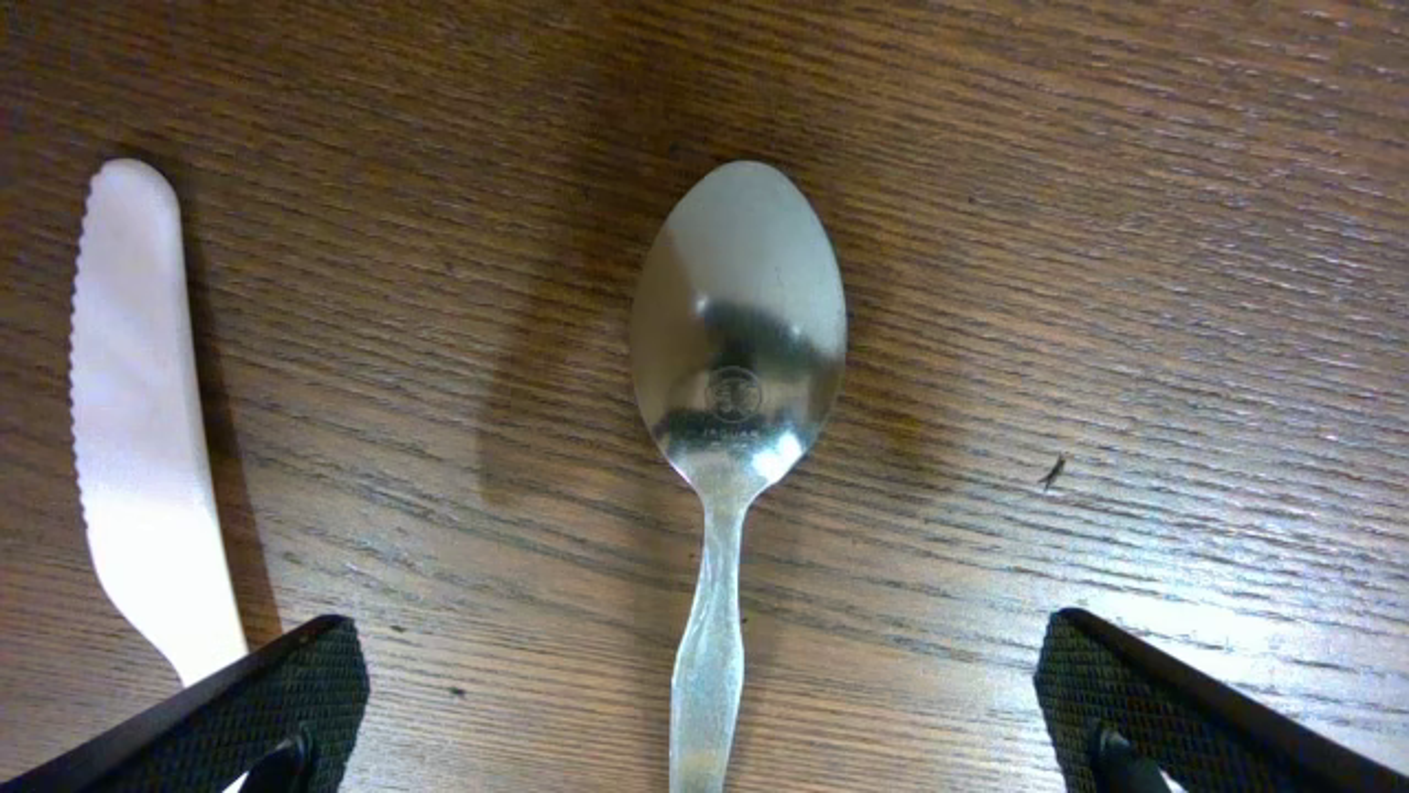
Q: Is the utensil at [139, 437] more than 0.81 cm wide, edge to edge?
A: yep
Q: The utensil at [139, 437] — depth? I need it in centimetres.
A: 10.7 cm
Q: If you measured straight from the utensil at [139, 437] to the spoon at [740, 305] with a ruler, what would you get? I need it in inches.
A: 3.7 in
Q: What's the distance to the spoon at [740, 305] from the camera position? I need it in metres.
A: 0.092 m
